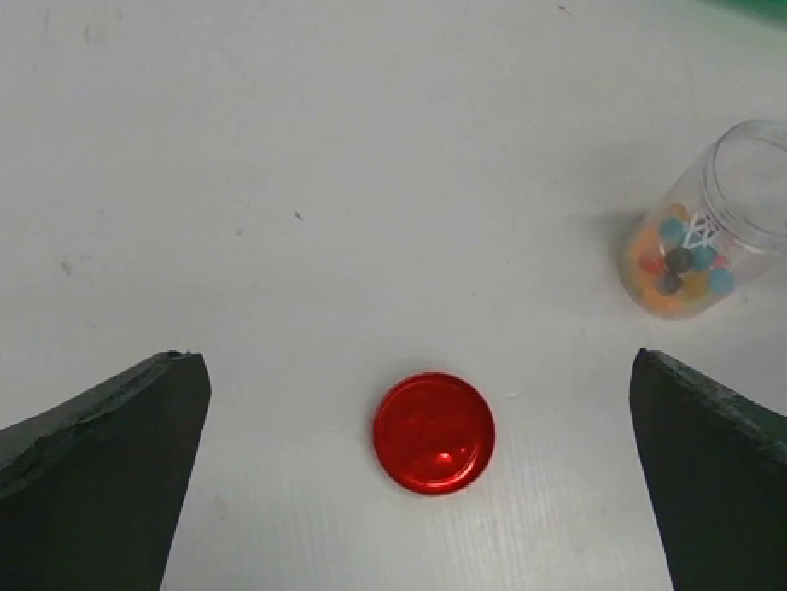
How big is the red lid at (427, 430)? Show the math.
True span: about 6.4 cm
Endpoints: (379, 407), (486, 460)
Span in the image = sqrt((486 - 379)^2 + (460 - 407)^2) = 119 px
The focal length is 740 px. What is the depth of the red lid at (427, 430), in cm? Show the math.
Depth = focal length * true span / span in the image = 740 * 6.4 / 119 = 39.8 cm
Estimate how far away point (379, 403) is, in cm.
40.6
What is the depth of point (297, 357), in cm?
41.5
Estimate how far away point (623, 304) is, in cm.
44.1
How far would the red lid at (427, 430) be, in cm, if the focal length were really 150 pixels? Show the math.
Depth = focal length * true span / span in the image = 150 * 6.4 / 119 = 8.1 cm
